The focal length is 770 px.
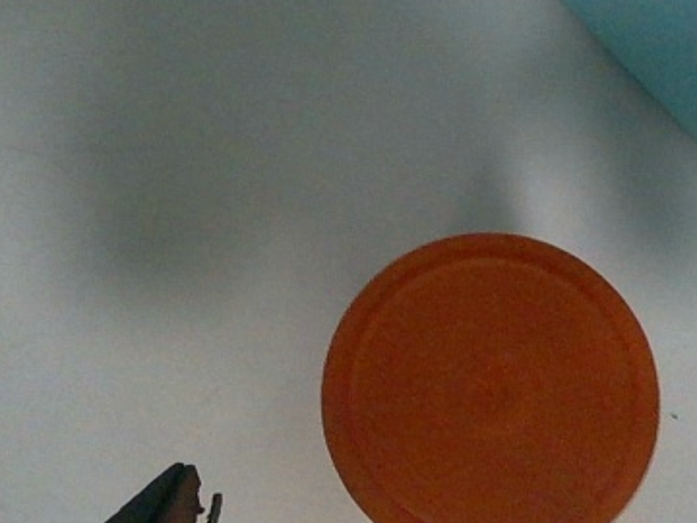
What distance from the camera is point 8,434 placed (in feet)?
0.605

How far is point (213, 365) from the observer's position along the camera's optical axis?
18.5 cm

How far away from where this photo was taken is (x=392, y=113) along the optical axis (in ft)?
0.669

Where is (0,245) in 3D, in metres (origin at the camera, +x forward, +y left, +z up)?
(0.196, 0.084, 0.004)

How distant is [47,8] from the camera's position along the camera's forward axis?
0.214m

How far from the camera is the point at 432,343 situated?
0.104 m

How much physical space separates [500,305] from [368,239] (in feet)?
0.297

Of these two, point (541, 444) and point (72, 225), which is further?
point (72, 225)

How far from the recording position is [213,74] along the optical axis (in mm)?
208

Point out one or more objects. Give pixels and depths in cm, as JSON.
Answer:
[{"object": "orange cylinder", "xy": [492, 398], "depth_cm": 10.1}]

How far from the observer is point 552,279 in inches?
4.16

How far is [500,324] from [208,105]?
126mm

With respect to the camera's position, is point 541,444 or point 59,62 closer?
point 541,444

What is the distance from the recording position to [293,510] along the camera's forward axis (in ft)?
0.579

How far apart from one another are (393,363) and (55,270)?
0.389 feet

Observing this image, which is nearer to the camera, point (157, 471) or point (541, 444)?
point (541, 444)

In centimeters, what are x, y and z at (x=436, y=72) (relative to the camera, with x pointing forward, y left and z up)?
(20.7, -2.4, 5.0)
